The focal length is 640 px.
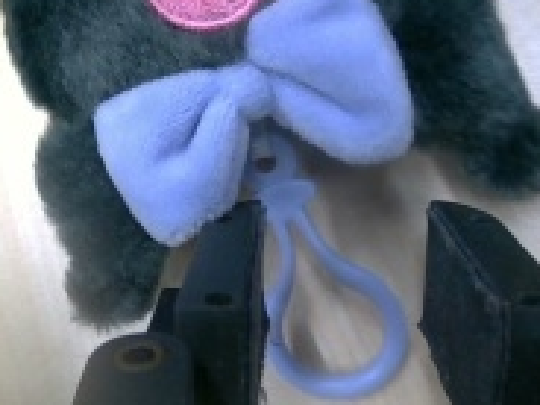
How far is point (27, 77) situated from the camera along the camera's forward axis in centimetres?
11.0

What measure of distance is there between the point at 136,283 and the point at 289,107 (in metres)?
0.041

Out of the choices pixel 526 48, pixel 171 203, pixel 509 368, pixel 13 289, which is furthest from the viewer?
pixel 13 289

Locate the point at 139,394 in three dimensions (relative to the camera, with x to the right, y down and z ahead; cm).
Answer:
(-1.4, 2.0, 6.8)

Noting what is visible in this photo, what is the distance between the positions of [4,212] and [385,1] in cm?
10.3

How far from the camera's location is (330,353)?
5.01 inches

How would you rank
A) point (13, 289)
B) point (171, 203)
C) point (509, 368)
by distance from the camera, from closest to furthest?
point (509, 368)
point (171, 203)
point (13, 289)

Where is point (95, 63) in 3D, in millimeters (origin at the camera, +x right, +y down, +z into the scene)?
(-28, -22, 104)

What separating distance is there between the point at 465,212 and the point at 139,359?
54 mm

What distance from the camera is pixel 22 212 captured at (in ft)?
0.496

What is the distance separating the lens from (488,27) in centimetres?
10.7

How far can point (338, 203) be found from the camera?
5.11 inches

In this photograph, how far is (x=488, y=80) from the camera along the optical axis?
0.108 meters

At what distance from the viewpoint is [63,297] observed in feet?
0.476

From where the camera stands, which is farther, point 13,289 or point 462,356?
point 13,289

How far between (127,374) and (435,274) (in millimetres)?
46

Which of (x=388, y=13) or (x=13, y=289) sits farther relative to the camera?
(x=13, y=289)

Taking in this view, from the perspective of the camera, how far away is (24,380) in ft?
0.479

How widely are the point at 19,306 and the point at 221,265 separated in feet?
0.279

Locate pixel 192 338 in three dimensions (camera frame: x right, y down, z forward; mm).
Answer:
(-9, 16, 75)

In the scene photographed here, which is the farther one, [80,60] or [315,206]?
[315,206]

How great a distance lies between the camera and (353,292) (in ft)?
0.417

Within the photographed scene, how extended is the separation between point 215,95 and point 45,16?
0.101 feet
